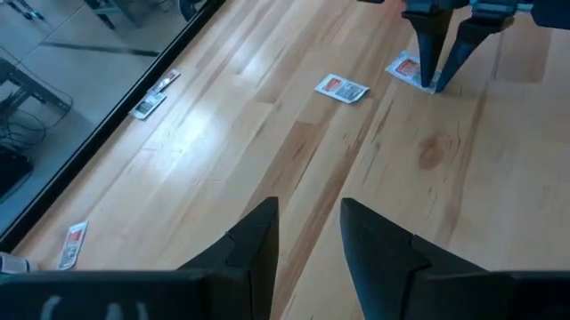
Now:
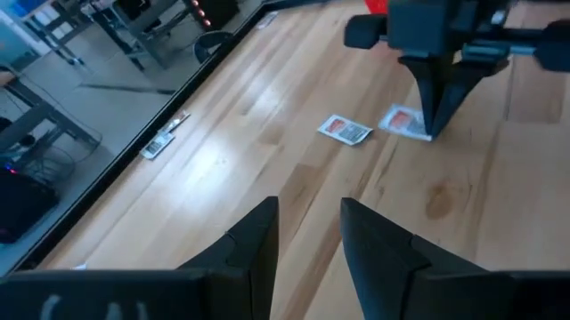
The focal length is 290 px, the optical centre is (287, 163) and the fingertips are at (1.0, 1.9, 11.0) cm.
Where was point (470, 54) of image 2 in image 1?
[478, 10]
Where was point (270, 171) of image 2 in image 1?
[269, 128]
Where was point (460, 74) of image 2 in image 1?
[468, 30]
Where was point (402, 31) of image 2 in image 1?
out of view
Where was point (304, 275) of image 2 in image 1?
[306, 223]
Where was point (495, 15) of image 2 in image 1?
out of view
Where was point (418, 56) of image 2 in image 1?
[420, 10]
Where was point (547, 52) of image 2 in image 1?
[540, 10]
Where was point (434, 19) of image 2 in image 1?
out of view
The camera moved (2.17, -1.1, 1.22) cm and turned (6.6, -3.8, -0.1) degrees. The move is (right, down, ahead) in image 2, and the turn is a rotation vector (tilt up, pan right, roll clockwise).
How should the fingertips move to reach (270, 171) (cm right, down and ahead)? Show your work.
Same point in image 1: (269, 128)
Lens distortion: small
Corrected for the turn = (269, 128) rotated by (-6.6, 3.8, 0.1) degrees = (288, 162)
Disparity in x = 288 - 270 = 18 px
Pixels from centre = 288 - 287 = 1 px
Depth = (focal length · move right - pixels from centre · move ahead) / disparity = (290 · 2.17 - 1 · 1.22) / 18 = (629.3 - 1.22) / 18 = 628.08 / 18 = 34.9 cm
Right of the camera = (x - centre x) · depth / focal length = (270 - 287) · 34.9 / 290 = -2.0 cm
Down from the camera = (y - centre y) · depth / focal length = (171 - 163) · 34.9 / 290 = 1.0 cm
Offset = (right, down, depth) - fingertips = (-2.0, 1.0, 34.9) - (1.0, 1.9, 11.0) = (-3.0, -0.9, 23.9) cm
Between the fingers? no
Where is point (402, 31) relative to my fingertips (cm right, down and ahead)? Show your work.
Same point in image 1: out of view, so can't triangulate
Depth ≈ 19.2 cm
Right of the camera = (x - centre x) · depth / focal length = (402 - 287) · 19.2 / 290 = 7.6 cm
Down from the camera = (y - centre y) · depth / focal length = (31 - 163) · 19.2 / 290 = -8.7 cm
Offset = (right, down, depth) - fingertips = (7.6, -8.7, 19.2) - (1.0, 1.9, 11.0) = (6.6, -10.6, 8.2) cm
Between the fingers? no
